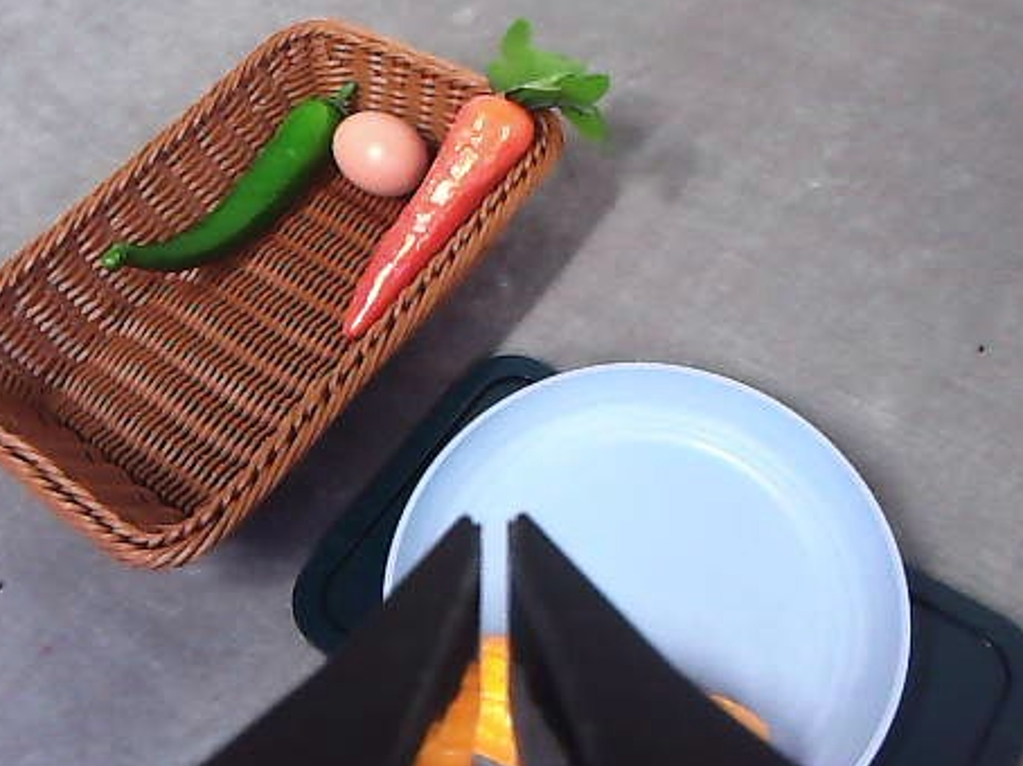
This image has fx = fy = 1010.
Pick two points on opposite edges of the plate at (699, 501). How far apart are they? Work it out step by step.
Real span: about 19.1 cm
Edge pixels: (456, 439), (908, 643)
Span in the image = sqrt((908 - 456)^2 + (643 - 439)^2) = 496 px
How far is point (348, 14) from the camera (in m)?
0.687
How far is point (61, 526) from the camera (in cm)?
47.8
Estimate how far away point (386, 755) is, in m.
0.072
